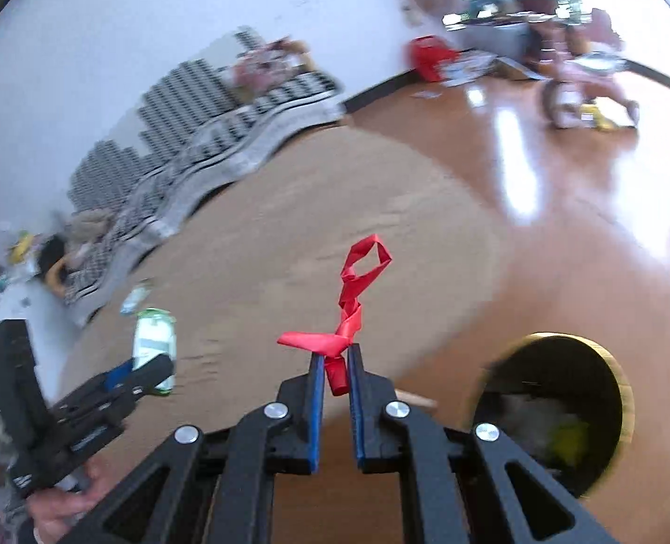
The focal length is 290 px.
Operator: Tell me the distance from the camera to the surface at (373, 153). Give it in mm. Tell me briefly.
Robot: It's about 396 mm away.
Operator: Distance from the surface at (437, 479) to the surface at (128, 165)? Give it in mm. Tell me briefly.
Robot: Estimated: 1823 mm.
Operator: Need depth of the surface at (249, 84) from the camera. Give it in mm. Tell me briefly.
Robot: Roughly 1067 mm from the viewpoint.
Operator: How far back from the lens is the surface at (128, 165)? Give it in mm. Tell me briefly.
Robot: The surface at (128, 165) sits about 1252 mm away.
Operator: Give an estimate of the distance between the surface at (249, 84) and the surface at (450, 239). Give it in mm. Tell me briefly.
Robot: I get 1270 mm.
